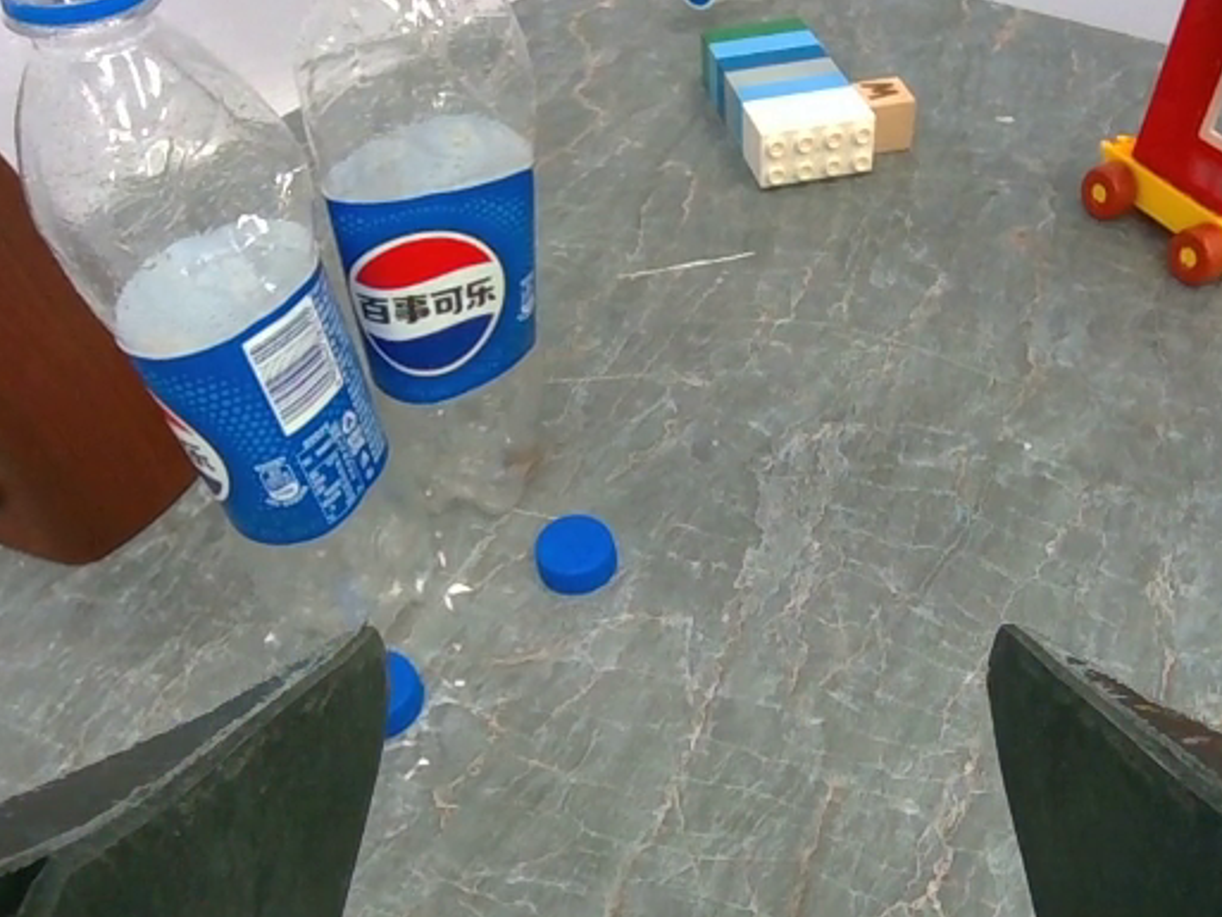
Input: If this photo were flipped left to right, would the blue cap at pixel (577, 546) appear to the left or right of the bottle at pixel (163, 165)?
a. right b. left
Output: b. left
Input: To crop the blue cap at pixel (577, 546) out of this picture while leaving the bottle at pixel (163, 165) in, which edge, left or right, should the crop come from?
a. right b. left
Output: a. right
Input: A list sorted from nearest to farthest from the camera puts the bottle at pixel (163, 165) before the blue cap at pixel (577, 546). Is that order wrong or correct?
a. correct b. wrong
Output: a. correct
